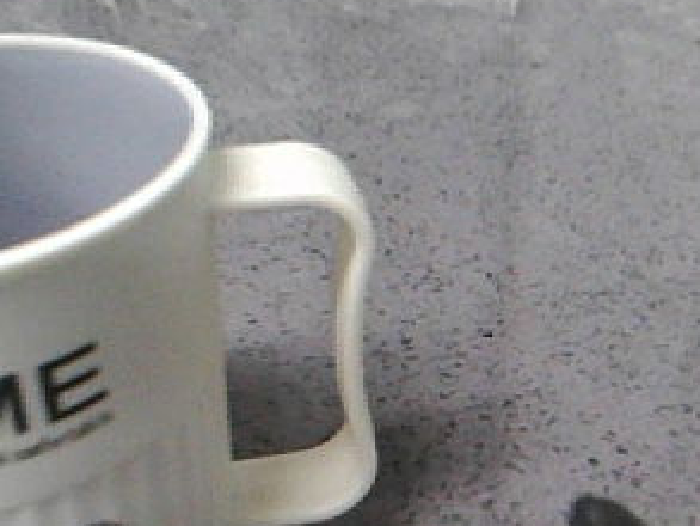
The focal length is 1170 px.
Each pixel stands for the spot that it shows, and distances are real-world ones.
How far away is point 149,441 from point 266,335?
0.379 feet

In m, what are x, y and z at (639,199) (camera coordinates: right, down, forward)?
(0.085, -0.019, 0.348)

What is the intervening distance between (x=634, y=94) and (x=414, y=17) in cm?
10.5

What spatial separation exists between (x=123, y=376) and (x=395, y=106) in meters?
0.25

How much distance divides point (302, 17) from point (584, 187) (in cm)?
16.9

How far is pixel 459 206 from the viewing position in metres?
0.35

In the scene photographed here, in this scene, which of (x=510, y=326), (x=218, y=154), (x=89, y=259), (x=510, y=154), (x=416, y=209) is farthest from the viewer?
(x=510, y=154)

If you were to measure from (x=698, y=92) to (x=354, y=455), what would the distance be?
0.24 meters

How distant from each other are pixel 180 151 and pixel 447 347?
11.8 centimetres

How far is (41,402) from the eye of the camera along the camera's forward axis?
0.16 metres

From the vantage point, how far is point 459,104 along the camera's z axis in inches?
15.94

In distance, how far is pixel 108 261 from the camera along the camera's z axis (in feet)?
0.52

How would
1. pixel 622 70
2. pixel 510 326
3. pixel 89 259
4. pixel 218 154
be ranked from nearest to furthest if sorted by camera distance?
1. pixel 89 259
2. pixel 218 154
3. pixel 510 326
4. pixel 622 70

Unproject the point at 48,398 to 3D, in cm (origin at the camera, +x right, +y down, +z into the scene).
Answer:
(-4.2, 1.9, 16.2)

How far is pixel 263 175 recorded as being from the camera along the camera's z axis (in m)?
0.19

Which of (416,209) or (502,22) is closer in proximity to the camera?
(416,209)

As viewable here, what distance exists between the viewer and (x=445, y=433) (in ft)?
0.86

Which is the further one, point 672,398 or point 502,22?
point 502,22

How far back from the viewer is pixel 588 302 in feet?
1.00

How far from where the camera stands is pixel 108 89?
0.21m

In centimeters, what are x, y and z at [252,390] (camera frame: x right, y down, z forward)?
(-2.3, 3.0, 27.7)

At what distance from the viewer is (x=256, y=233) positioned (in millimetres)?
337

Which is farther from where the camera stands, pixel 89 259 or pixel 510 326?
pixel 510 326
